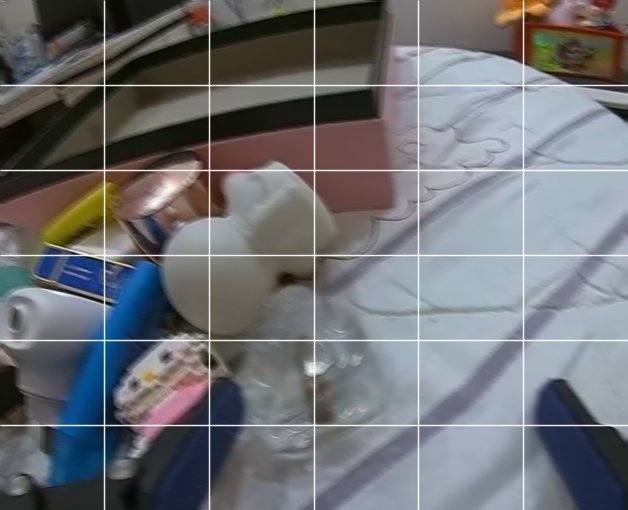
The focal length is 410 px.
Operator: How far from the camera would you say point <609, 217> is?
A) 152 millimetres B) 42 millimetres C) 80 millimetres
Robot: A
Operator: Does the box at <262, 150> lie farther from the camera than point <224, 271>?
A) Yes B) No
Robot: A
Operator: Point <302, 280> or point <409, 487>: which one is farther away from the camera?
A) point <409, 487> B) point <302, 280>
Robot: B
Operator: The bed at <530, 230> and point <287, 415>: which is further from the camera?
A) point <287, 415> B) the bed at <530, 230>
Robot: B
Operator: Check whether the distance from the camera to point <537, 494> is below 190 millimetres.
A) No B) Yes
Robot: B
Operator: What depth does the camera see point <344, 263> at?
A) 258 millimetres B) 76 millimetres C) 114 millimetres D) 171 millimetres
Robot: D
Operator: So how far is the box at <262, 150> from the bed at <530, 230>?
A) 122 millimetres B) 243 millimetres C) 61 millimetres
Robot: A
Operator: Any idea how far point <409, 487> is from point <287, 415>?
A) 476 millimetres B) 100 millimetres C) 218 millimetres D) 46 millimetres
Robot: D
